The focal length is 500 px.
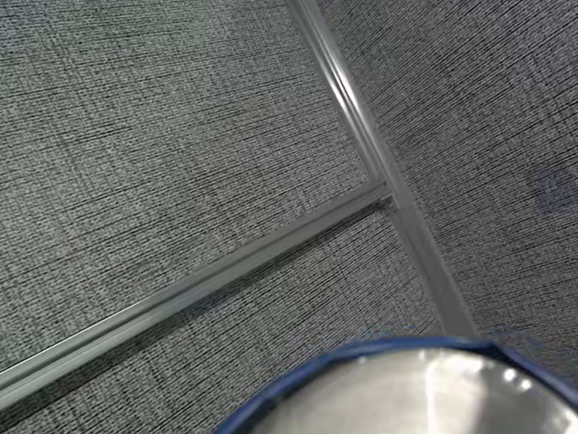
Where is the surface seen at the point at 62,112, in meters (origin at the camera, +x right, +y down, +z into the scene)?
(-0.253, -0.117, 0.662)

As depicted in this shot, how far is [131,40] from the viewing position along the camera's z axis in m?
0.726

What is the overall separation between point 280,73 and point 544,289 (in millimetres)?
522

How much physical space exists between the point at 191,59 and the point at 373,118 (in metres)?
0.296

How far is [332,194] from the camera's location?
2.671 feet

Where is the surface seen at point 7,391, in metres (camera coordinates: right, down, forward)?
(-0.245, 0.146, 0.544)

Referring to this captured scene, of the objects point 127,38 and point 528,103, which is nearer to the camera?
point 528,103

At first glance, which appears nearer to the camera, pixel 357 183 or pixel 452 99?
pixel 452 99

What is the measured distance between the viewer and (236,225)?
724 millimetres

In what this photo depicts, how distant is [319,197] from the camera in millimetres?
798

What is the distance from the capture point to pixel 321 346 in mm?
733

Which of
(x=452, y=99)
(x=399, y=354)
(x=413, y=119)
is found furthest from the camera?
(x=413, y=119)

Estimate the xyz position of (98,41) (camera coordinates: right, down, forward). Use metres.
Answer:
(-0.232, -0.212, 0.706)

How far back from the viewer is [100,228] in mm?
646

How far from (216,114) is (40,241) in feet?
0.864

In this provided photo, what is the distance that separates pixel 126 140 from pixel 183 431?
13.06 inches

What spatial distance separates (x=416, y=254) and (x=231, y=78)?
401 millimetres

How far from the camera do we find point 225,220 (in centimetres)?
71.7

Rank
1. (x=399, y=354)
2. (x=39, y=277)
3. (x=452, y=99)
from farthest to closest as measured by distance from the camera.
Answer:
1. (x=452, y=99)
2. (x=39, y=277)
3. (x=399, y=354)

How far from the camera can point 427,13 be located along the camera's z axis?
0.690 metres

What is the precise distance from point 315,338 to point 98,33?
474mm

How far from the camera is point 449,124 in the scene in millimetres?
725

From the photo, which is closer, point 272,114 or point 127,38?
point 127,38
